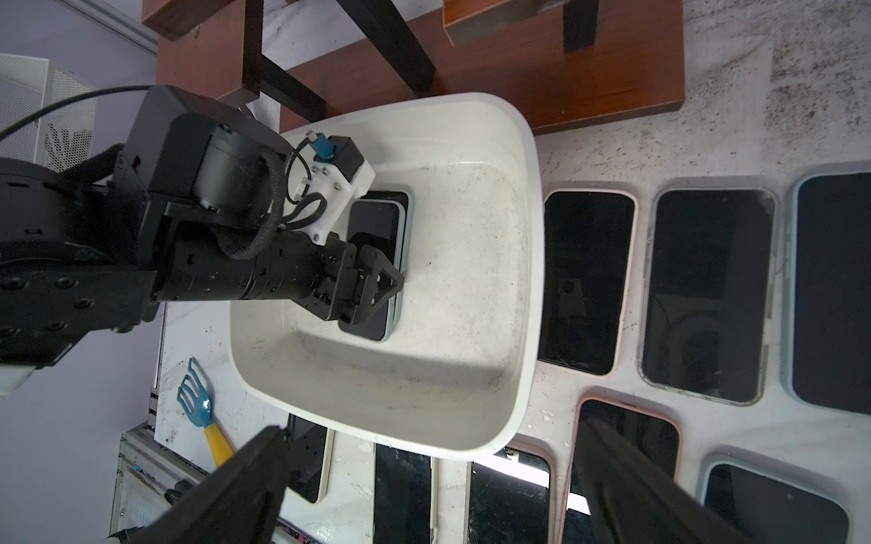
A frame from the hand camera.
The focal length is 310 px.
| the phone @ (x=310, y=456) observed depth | 39.5 centimetres |
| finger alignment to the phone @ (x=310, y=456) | 15.8 centimetres left, 29.2 centimetres down |
